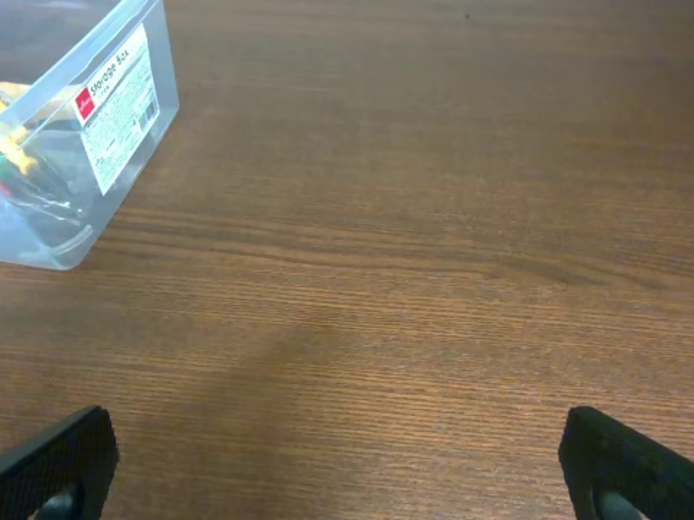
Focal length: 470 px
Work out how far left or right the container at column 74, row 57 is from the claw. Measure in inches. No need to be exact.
Maybe 4 inches left.

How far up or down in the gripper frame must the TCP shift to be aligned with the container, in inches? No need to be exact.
That's 3 inches up, gripper frame.

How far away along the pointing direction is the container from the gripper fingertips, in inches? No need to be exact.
I'd say 6 inches.

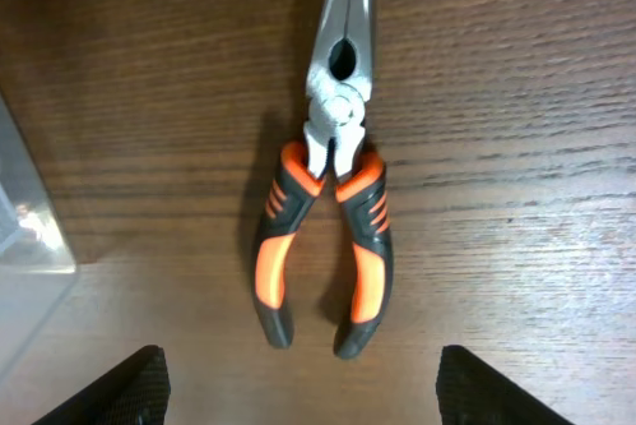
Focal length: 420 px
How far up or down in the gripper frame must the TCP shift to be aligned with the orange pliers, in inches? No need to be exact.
That's 2 inches up, gripper frame.

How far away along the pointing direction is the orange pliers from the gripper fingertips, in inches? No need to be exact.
I'd say 2 inches.

